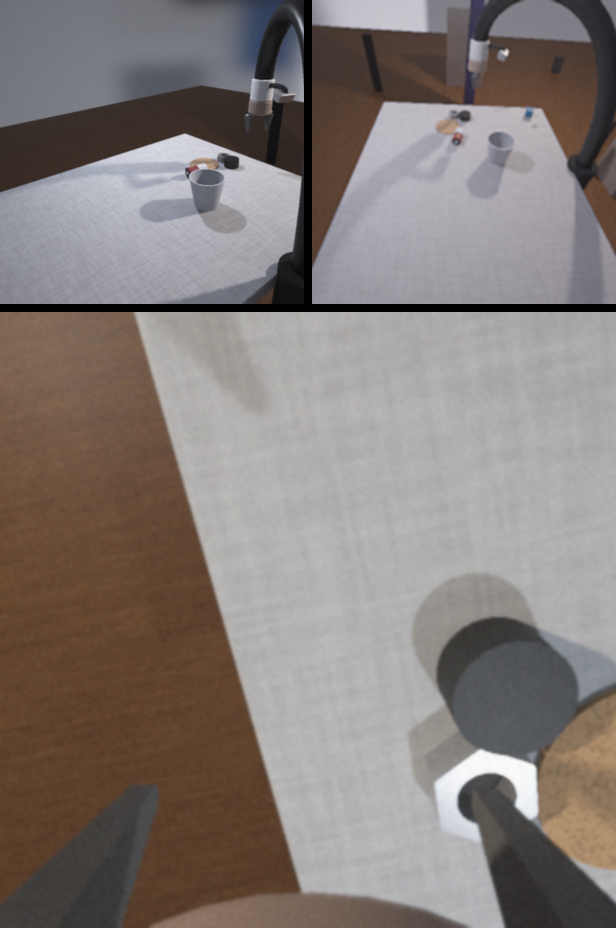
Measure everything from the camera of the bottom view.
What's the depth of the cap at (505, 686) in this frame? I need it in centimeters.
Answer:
21.0 centimeters
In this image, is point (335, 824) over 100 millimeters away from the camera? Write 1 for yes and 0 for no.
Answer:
1
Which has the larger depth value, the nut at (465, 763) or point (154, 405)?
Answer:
Point (154, 405)
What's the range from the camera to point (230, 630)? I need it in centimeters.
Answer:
23.2 centimeters
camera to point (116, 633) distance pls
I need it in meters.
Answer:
1.211 meters
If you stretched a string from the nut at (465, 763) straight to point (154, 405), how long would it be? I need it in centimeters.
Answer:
100.9 centimeters
